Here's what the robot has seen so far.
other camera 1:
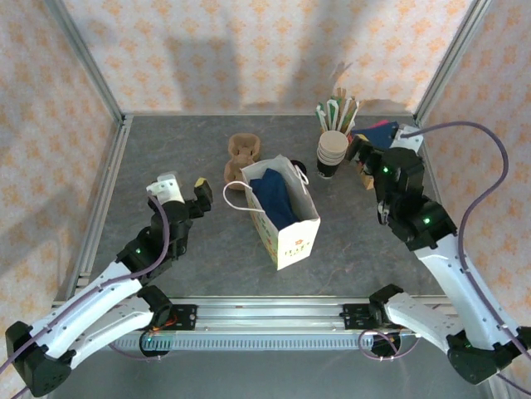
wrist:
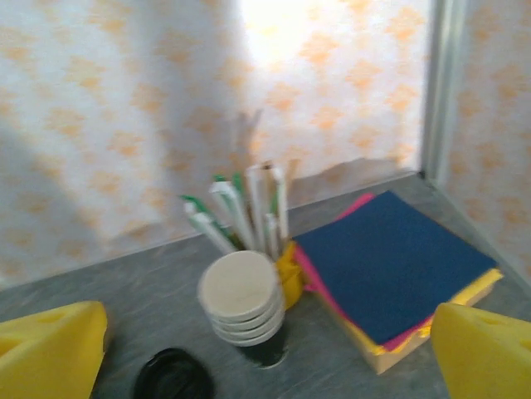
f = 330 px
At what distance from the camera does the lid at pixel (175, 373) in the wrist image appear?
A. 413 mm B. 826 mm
A. 413 mm
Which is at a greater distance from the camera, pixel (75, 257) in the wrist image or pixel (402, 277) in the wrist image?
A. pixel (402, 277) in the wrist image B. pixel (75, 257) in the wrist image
B. pixel (75, 257) in the wrist image
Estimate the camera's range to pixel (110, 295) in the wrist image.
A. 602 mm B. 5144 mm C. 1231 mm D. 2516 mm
A. 602 mm
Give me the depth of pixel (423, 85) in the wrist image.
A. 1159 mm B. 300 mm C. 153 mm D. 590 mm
D. 590 mm
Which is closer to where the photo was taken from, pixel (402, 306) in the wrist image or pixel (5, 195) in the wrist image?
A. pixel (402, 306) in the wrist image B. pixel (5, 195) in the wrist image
A. pixel (402, 306) in the wrist image
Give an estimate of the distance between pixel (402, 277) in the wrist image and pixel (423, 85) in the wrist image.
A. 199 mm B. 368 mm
B. 368 mm
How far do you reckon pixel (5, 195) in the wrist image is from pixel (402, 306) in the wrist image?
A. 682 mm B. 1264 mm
A. 682 mm
